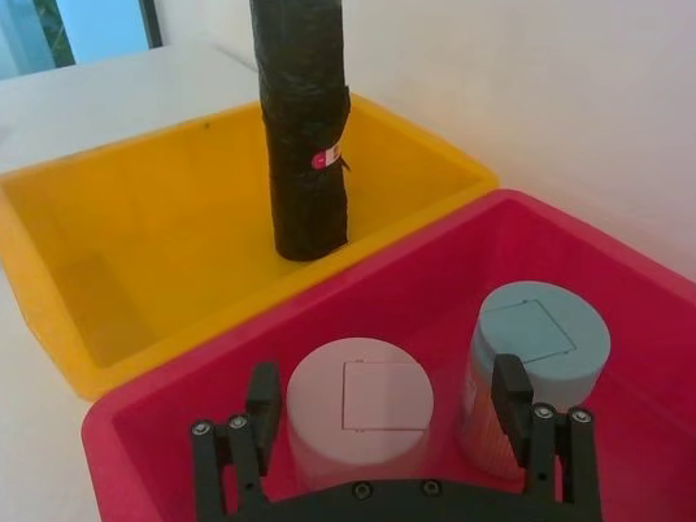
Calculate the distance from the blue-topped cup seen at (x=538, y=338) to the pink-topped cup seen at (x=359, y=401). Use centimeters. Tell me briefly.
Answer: 7.3 centimetres or so.
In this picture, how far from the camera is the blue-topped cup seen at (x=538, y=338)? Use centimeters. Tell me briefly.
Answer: 19.0 centimetres or so.
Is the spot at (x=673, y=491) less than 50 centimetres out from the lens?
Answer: yes
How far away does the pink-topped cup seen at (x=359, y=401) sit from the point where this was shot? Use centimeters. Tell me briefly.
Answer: Approximately 17.0 centimetres.
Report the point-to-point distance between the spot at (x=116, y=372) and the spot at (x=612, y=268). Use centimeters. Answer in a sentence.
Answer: That's roughly 22.8 centimetres.
